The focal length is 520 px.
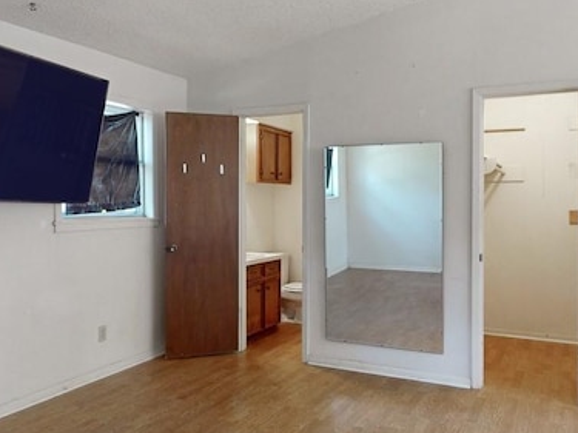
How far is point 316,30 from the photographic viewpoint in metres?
3.96

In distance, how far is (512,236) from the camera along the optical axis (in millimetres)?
4942

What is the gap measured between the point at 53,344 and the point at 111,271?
2.25ft

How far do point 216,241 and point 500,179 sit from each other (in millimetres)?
2764

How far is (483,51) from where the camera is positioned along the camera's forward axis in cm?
356

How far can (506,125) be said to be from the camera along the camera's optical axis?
16.2 ft

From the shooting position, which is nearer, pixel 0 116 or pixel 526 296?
pixel 0 116

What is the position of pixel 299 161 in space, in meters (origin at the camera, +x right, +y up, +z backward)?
(0.12, 0.63, -5.90)

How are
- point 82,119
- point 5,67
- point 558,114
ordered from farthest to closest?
1. point 558,114
2. point 82,119
3. point 5,67

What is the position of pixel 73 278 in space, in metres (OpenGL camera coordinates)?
(-1.51, -0.43, -3.59)

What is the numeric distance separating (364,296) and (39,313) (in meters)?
2.31

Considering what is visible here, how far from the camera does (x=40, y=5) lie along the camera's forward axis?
9.76 ft

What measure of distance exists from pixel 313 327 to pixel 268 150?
2044mm

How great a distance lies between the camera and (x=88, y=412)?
125 inches

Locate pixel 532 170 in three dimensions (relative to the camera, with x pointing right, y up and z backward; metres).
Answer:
(2.26, 0.43, -4.84)

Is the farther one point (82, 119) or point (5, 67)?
point (82, 119)

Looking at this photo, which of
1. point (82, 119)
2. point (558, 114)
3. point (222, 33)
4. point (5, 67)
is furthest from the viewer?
point (558, 114)

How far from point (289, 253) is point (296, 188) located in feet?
2.44

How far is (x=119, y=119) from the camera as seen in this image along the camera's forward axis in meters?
4.07

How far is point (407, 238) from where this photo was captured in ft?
12.6

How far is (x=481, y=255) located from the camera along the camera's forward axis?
3.60m

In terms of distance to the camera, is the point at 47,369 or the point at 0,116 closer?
the point at 0,116

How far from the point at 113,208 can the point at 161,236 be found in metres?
0.53
